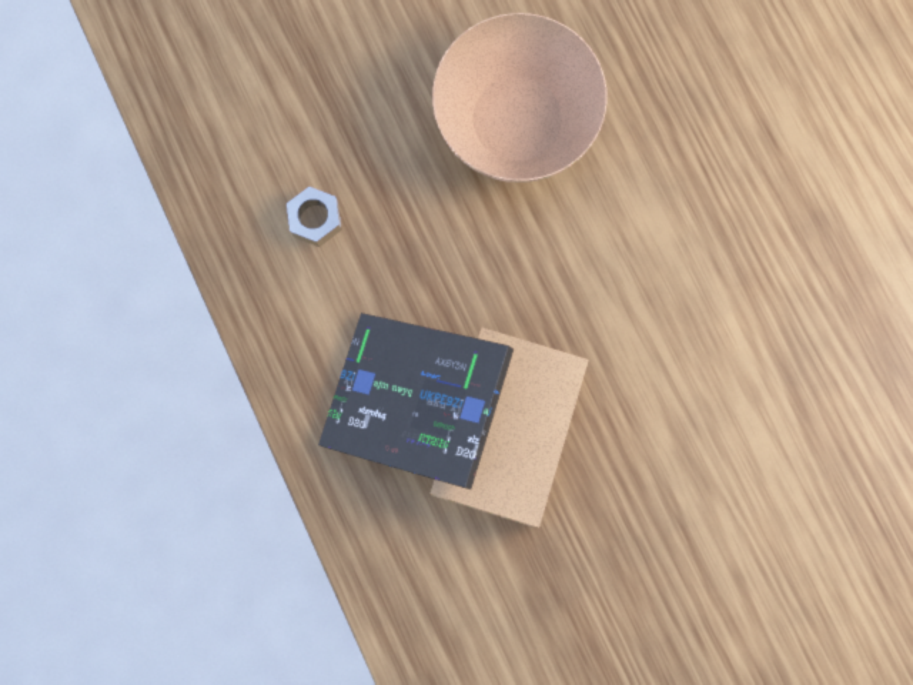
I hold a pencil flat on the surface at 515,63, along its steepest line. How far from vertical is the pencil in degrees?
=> 45
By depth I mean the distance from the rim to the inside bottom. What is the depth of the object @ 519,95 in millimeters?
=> 52
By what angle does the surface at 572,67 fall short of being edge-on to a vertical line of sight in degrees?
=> 34
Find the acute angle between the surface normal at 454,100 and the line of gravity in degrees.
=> 52
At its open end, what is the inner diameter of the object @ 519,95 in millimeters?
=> 130
